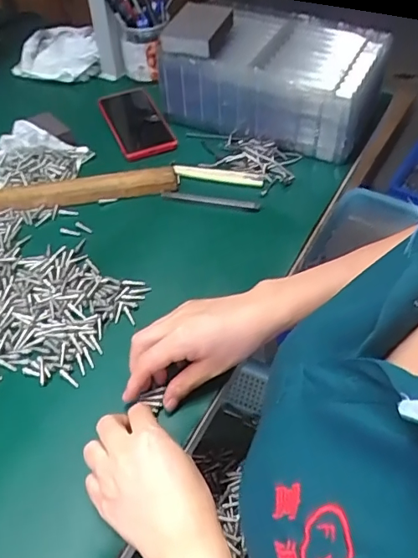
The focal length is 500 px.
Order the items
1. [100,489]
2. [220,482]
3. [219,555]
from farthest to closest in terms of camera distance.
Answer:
[220,482] → [100,489] → [219,555]

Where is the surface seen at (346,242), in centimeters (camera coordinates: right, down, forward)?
(25.8, -6.8, 95.1)

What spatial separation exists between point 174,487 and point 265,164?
447mm

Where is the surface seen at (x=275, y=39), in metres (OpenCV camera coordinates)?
(0.088, -0.317, 0.674)

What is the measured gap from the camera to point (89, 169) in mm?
680

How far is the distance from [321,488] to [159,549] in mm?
133

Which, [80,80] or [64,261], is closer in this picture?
[64,261]

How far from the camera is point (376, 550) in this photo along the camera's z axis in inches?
8.15

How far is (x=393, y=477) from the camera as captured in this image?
21.7 cm

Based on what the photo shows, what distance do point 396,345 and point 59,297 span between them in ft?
1.185

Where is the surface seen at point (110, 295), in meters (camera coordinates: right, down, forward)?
(-0.105, 0.017, 0.534)

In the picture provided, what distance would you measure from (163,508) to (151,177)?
1.389ft

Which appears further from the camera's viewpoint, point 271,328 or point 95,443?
point 271,328

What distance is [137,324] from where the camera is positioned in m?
0.512

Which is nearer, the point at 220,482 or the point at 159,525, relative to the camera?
the point at 159,525

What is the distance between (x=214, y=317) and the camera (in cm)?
42.2

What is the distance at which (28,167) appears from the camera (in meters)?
0.658

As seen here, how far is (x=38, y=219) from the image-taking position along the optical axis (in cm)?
62.3

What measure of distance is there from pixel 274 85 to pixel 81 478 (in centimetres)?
49.9

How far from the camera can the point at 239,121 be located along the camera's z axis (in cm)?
69.5

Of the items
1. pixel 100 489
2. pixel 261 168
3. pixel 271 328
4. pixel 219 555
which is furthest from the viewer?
pixel 261 168

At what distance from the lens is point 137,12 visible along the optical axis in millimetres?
807

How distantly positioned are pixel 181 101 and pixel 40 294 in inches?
14.15
